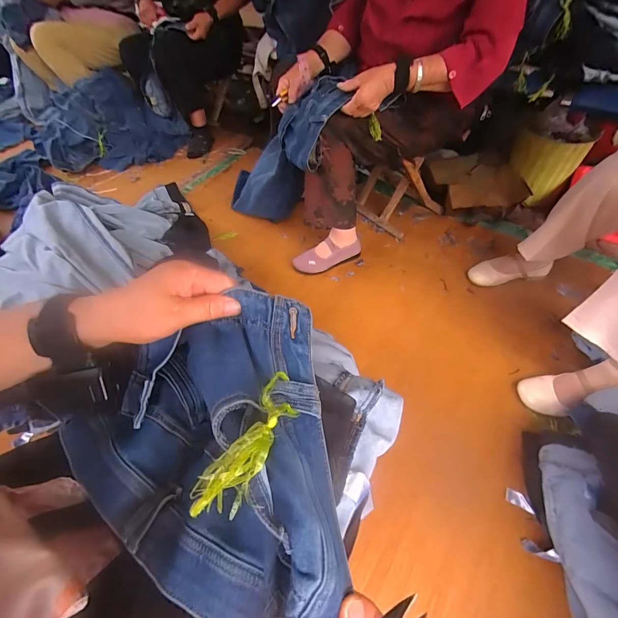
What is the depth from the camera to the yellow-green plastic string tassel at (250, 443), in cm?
22.8
